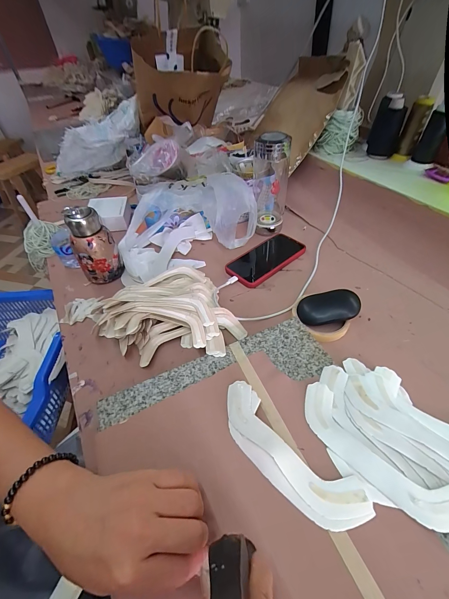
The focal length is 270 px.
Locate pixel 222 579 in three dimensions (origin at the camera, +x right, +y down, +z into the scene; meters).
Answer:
(-0.001, 0.147, 0.141)

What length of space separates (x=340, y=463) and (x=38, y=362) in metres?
0.570

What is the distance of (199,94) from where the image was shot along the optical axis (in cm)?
68.9

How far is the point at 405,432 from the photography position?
27.2 centimetres

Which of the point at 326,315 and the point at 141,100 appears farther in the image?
the point at 141,100

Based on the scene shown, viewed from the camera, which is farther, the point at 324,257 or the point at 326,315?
the point at 324,257

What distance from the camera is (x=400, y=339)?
1.315ft

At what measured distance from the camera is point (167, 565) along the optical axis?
192 mm

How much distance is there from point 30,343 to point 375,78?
40.97 inches

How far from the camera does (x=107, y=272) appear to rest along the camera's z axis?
19.67 inches

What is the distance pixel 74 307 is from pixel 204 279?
0.789 ft

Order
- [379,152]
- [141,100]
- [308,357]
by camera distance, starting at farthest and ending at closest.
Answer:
[141,100], [379,152], [308,357]

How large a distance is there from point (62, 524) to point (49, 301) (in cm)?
57.2

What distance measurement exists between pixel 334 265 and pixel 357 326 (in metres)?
0.141

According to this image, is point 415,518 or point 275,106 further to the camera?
point 275,106

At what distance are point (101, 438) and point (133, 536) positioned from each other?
138mm

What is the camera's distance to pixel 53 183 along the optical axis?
2.877 feet

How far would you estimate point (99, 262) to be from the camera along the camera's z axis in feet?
1.571

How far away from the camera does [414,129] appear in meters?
0.569

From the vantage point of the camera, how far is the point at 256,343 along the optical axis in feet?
1.247

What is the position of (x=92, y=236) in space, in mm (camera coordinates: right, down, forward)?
(-223, -107, 451)

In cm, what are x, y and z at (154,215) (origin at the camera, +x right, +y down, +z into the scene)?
(-15.1, -18.0, 57.7)

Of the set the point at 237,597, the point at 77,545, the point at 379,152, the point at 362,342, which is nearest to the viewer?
the point at 237,597
